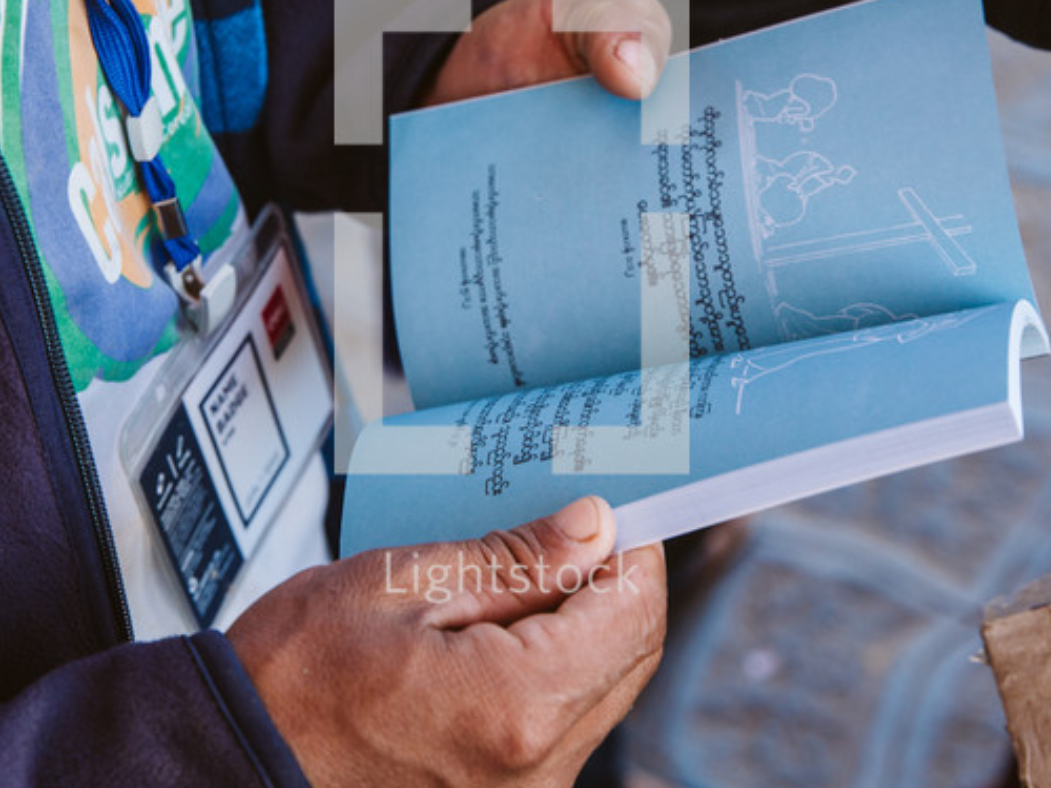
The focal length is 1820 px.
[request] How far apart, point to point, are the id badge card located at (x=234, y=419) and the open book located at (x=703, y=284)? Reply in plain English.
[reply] Around 15.3 cm.
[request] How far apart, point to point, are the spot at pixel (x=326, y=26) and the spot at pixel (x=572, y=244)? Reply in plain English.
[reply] Around 13.2 cm.
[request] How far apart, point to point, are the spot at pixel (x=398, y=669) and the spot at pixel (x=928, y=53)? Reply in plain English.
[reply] Around 21.0 cm.
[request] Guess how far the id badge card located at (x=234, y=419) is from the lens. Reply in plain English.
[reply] Around 54.7 cm.
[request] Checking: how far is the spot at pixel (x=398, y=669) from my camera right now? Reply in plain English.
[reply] The depth is 42.3 cm.
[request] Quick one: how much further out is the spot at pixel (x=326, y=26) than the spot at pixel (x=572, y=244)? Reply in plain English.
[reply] By about 8.1 cm.
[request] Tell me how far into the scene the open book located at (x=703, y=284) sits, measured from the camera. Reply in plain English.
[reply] Its depth is about 48.7 cm.
